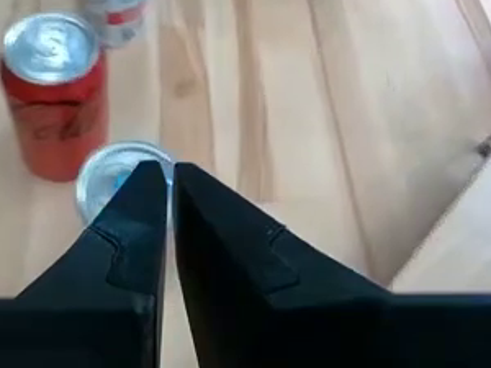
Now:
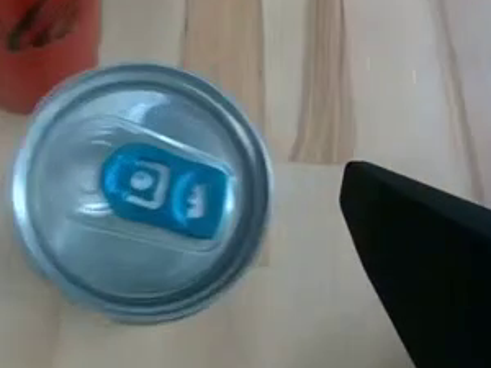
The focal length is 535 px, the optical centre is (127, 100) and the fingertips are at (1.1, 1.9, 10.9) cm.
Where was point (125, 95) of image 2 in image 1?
[128, 155]
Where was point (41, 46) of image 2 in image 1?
[76, 137]
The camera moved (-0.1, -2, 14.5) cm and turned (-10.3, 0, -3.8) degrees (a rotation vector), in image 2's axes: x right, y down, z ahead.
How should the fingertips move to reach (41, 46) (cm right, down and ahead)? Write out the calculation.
Match in image 1: (76, 137)
Lens distortion: small
Corrected for the turn = (76, 137) rotated by (10.3, 0, 3.8) degrees = (77, 37)
Disparity in x = 77 - 41 = 36 px
Pixels from centre = 77 - 127 = -50 px
Depth = (focal length × move right - pixels from centre × move ahead) / disparity = (535 × (-0.1) - (-50) × 14.5) / 36 = (-53.5 - (-725)) / 36 = 671.5 / 36 = 18.7 cm
Right of the camera = (x - centre x) × depth / focal length = (41 - 127) × 18.7 / 535 = -3.0 cm
Down from the camera = (y - centre y) × depth / focal length = (46 - 100) × 18.7 / 535 = -1.9 cm
From the fingertips = (right, down, depth) - fingertips = (-3.0, -1.9, 18.7) - (1.1, 1.9, 10.9) = (-4.1, -3.8, 7.8) cm
Between the fingers? no
